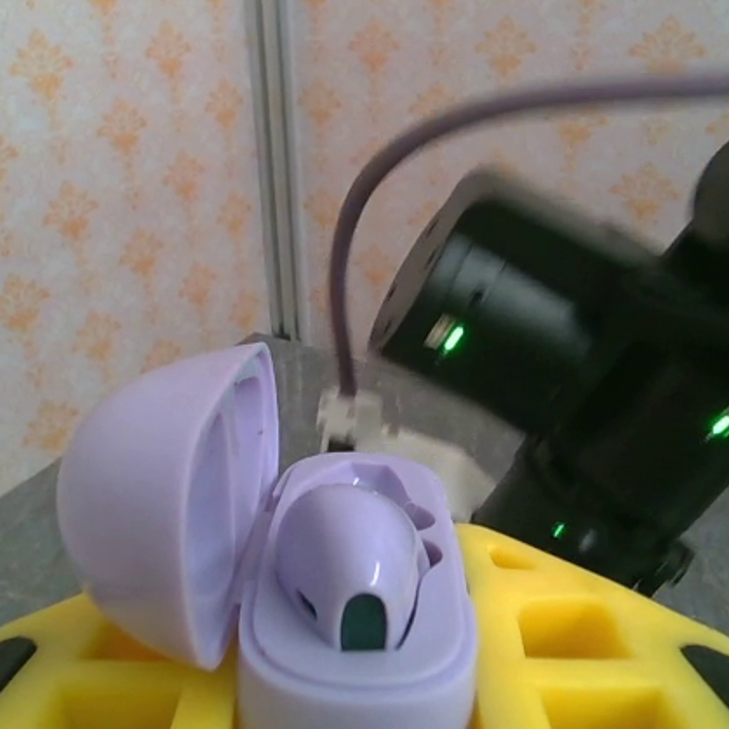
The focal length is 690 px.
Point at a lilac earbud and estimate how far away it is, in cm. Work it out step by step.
Location: (350, 554)
Endpoints: (323, 638), (372, 491)
Apparent size = √((372 − 323)² + (638 − 491)²) = 155 px
Real size ≈ 1.3 cm
Distance from the camera = focal length × real size ÷ apparent size = 690 × 1.3 ÷ 155 = 5.8 cm
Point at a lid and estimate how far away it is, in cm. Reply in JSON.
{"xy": [169, 467], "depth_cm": 5.4}
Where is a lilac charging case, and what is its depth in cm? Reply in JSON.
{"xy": [173, 503], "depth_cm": 5.2}
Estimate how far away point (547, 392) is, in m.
0.198
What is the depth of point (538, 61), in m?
0.635
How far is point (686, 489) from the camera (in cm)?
20.7
